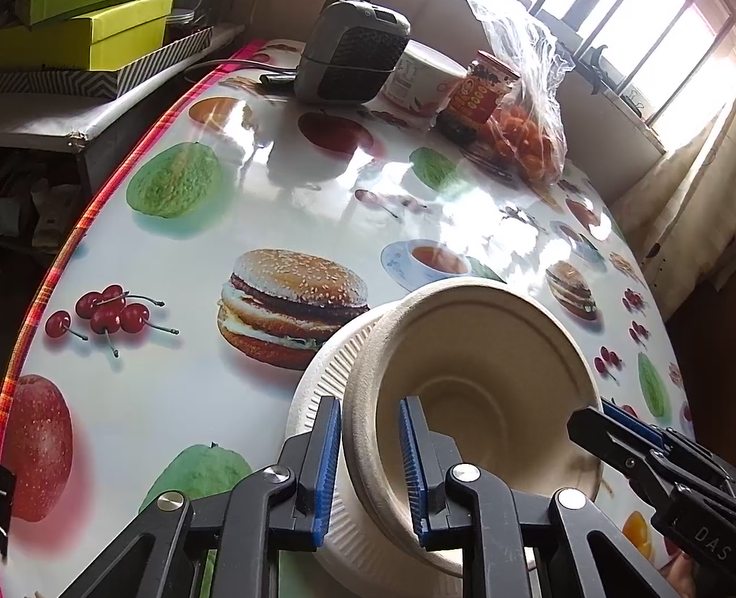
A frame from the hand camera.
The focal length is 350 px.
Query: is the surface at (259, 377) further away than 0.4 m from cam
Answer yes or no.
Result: No.
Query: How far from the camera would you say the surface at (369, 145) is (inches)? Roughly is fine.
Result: ~14 in.
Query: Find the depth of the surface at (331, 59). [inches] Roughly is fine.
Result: ~12 in.
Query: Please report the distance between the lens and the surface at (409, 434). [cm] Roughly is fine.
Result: ~9 cm.
